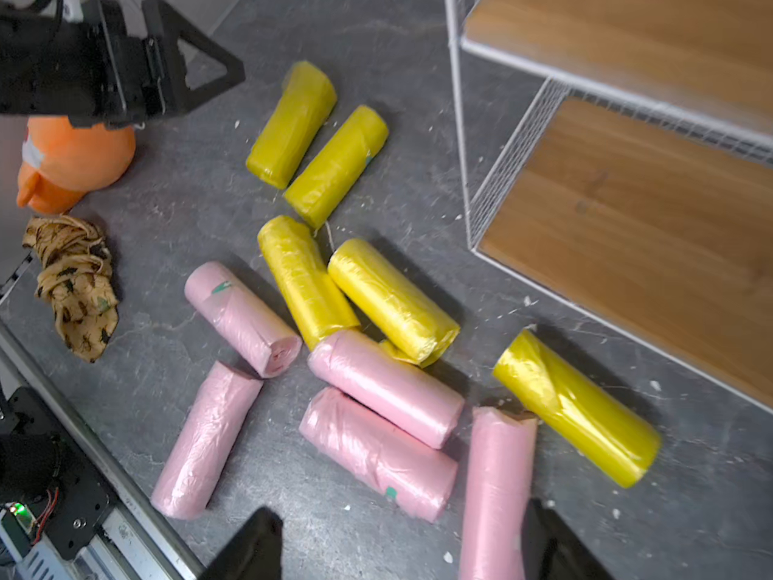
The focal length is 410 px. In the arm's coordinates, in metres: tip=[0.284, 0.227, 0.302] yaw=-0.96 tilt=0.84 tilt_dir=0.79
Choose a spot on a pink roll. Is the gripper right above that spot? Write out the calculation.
Pink roll: at (497, 506)
Going straight down, the gripper lands at: (470, 475)
Error right in the image: about 0.020 m
Error up in the image: about -0.020 m
Image right, in the arm's axes = (cos(yaw), sin(yaw)) = (cos(-0.96), sin(-0.96)) = (0.574, -0.819)
Image up, in the arm's axes = (-sin(yaw), cos(yaw)) = (0.819, 0.574)
Move = error right * image right + error up * image up = 0.020 * (0.574, -0.819) + (-0.020) * (0.819, 0.574) = (-0.005, -0.028) m
New position = tip + move = (0.284, 0.227) + (-0.005, -0.028) = (0.279, 0.199) m
Distance to move = sqrt((-0.005)^2 + (-0.028)^2) = 0.028 m
Lined up (within 0.02 m)? 0.028 >= 0.02, so no
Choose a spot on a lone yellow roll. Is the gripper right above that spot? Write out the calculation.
Lone yellow roll: at (575, 411)
Going straight down, the gripper lands at: (470, 475)
Error right in the image: about 0.084 m
Error up in the image: about 0.045 m
Image right, in the arm's axes = (cos(yaw), sin(yaw)) = (cos(-0.96), sin(-0.96)) = (0.574, -0.819)
Image up, in the arm's axes = (-sin(yaw), cos(yaw)) = (0.819, 0.574)
Move = error right * image right + error up * image up = 0.084 * (0.574, -0.819) + 0.045 * (0.819, 0.574) = (0.085, -0.043) m
New position = tip + move = (0.284, 0.227) + (0.085, -0.043) = (0.369, 0.184) m
Distance to move = sqrt(0.085^2 + (-0.043)^2) = 0.095 m
Lined up (within 0.02 m)? 0.095 >= 0.02, so no
